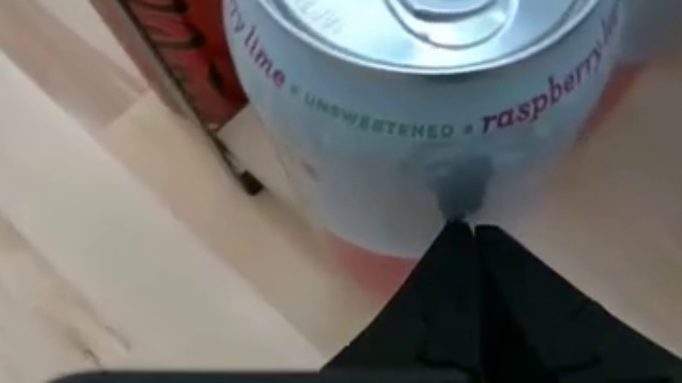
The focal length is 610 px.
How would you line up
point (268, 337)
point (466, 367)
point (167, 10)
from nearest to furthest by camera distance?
1. point (466, 367)
2. point (167, 10)
3. point (268, 337)

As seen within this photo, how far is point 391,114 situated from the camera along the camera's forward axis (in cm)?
9.1

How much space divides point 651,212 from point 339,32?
147 millimetres

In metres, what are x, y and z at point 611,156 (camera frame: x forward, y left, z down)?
(0.197, -0.093, -0.012)

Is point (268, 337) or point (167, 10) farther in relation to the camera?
point (268, 337)

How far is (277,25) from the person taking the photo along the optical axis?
90 mm

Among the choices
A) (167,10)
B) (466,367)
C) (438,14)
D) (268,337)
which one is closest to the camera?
(466,367)

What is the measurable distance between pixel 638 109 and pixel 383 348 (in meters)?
0.176

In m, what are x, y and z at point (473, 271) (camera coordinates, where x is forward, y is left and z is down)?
(0.084, -0.019, 0.011)

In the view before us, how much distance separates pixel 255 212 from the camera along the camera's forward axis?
0.252m

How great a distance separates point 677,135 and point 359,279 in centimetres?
13.0

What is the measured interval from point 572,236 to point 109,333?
0.171 m

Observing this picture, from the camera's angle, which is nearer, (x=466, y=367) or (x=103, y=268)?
(x=466, y=367)

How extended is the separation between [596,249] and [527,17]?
124mm

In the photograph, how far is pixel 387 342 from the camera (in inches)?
2.57

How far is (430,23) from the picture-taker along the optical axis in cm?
8.7

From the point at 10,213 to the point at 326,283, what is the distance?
129 mm

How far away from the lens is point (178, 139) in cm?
26.6

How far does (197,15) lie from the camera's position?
18.8 cm

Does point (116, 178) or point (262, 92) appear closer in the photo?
point (262, 92)

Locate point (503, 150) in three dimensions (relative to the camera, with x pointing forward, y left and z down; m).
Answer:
(0.096, -0.027, -0.007)

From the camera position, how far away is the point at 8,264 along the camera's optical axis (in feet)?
0.826

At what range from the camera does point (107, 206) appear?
0.843 ft
